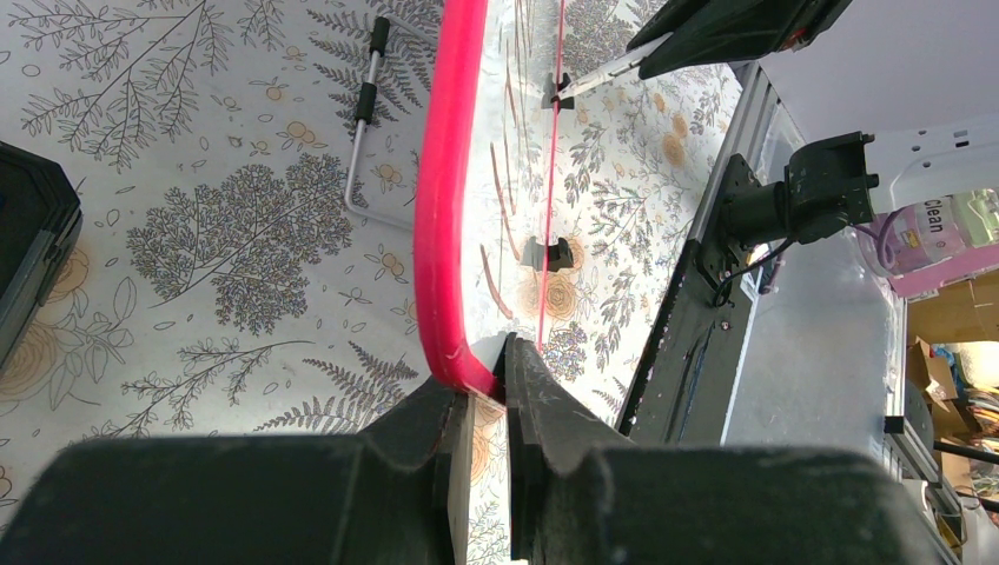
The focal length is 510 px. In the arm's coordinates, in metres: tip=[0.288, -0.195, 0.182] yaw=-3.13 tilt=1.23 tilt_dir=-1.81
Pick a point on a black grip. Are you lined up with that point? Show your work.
Black grip: at (379, 34)
Spot straight below the gripper: (318, 389)
Gap right in the picture ≈ 0.012 m
Gap up in the picture ≈ 0.238 m
Picture right, in the arm's axes = (cos(yaw), sin(yaw)) = (cos(-3.13), sin(-3.13)) = (-1.000, -0.012)
Picture up, in the arm's axes = (-sin(yaw), cos(yaw)) = (0.012, -1.000)
Move = gap right · picture right + gap up · picture up = 0.012 · (-1.000, -0.012) + 0.238 · (0.012, -1.000) = (-0.009, -0.238) m
New position = tip + move = (0.288, -0.195) + (-0.009, -0.238) = (0.279, -0.433) m
Length of the move = √((-0.009)² + (-0.238)²) = 0.238 m
Lined up (within 0.02 m)? 0.238 ≥ 0.02, so no
